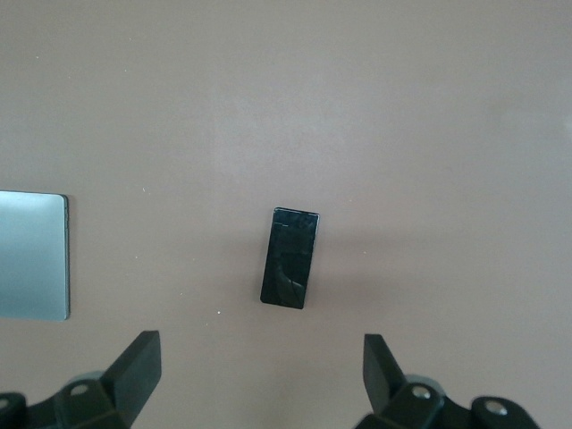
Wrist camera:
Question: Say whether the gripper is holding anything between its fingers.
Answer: No, the gripper's fingers are empty.

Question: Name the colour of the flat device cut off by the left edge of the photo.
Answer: Silvery blue-grey

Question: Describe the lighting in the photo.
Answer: Soft and fairly dim

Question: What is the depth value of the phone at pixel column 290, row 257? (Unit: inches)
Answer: around 21.7 inches

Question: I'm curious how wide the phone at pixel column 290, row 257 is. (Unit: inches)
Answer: around 2.7 inches

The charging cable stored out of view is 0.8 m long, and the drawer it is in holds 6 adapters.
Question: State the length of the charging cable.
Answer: 0.8 m

